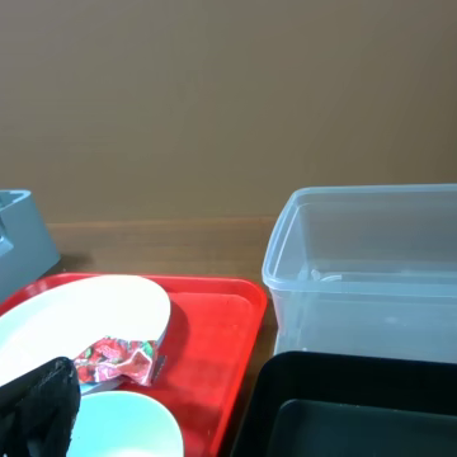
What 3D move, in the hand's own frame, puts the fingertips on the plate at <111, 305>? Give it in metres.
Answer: left: 0.179 metres; down: 0.189 metres; forward: 0.296 metres
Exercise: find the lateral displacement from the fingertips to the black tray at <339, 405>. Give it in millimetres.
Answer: right: 47 millimetres
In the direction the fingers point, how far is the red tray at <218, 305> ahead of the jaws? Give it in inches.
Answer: 11.4 inches
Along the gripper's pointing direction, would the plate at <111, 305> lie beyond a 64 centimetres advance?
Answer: no
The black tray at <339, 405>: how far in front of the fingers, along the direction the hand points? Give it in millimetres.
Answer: 153 millimetres
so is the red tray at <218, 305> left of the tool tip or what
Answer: yes
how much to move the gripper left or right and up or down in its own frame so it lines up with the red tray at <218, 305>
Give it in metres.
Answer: left: 0.061 metres; down: 0.183 metres
